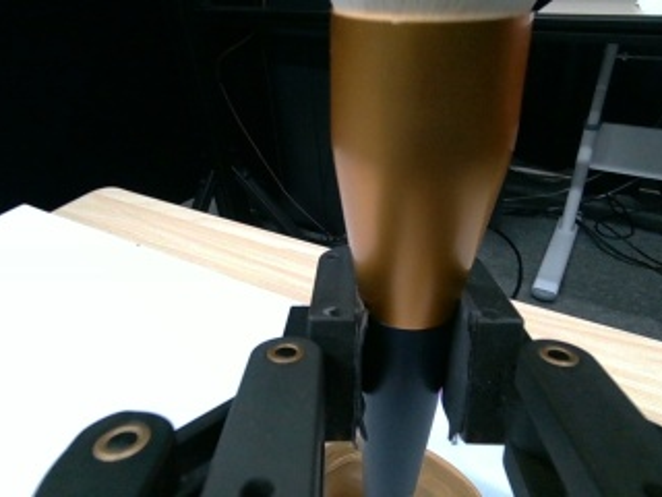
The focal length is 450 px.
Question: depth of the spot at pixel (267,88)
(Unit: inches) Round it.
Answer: Close to 52 inches.

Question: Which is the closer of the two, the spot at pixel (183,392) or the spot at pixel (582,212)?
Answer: The nearer one is the spot at pixel (183,392).

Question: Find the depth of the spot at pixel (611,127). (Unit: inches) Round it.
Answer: Estimated at 51 inches.

